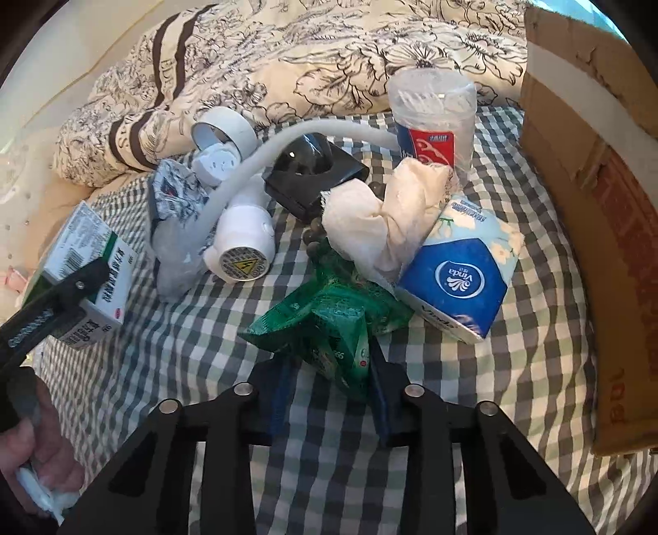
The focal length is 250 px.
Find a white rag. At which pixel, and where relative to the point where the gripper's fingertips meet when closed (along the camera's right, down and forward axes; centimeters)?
[382,218], offset (2.4, -6.4, -1.3)

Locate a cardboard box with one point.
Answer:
(596,205)

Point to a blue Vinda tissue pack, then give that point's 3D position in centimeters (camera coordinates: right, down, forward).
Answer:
[460,280], at (6.2, 0.2, 10.7)

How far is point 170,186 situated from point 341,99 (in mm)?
207

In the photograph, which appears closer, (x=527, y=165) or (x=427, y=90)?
(x=427, y=90)

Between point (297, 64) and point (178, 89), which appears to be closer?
point (297, 64)

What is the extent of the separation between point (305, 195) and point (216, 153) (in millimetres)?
132

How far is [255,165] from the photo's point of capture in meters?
0.17

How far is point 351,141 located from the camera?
0.22 meters

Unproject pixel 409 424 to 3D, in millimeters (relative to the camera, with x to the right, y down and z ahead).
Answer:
(24, 44, 64)

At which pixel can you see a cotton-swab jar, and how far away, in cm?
(432, 119), 12.6 cm

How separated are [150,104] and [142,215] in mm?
445

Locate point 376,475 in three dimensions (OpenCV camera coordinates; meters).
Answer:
(0.022, 0.094, 0.091)

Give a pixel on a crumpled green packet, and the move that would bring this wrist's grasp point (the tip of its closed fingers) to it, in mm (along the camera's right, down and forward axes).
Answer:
(329,325), offset (-1, -18, -35)

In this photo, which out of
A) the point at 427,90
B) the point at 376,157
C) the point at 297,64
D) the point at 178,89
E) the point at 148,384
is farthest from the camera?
the point at 178,89

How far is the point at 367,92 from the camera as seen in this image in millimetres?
232

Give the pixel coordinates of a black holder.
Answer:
[316, 177]

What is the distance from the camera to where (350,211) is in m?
0.12

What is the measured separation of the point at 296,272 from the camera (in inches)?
6.47

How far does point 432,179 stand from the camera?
120mm

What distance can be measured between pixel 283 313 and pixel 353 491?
9.4 centimetres

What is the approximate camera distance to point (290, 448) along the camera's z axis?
10.9 cm

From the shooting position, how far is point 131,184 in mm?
352
